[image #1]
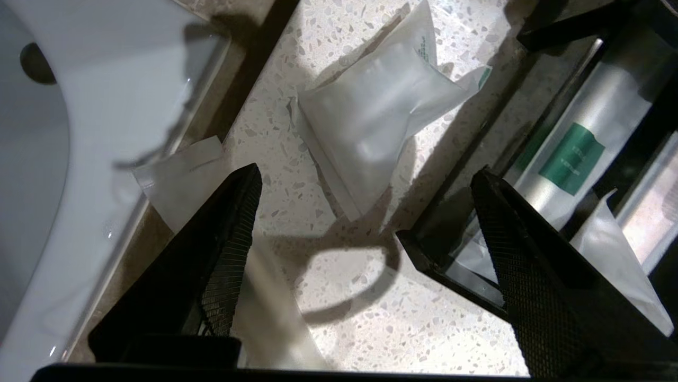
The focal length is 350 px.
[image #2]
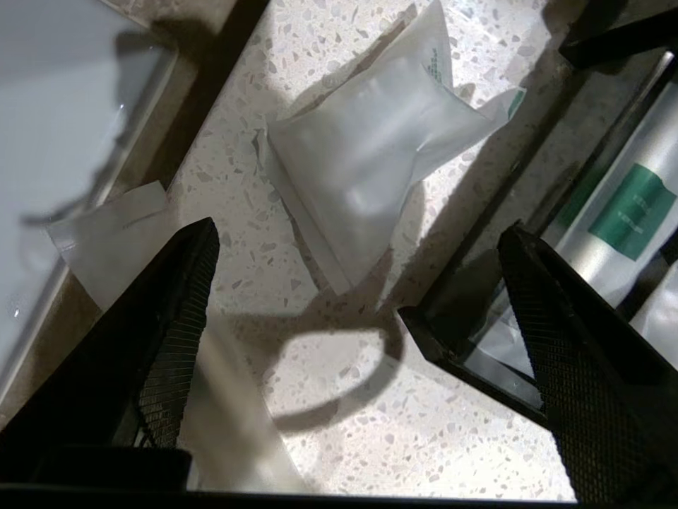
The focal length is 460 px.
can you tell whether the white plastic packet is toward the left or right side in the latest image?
Left
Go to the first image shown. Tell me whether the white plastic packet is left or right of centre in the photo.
Left
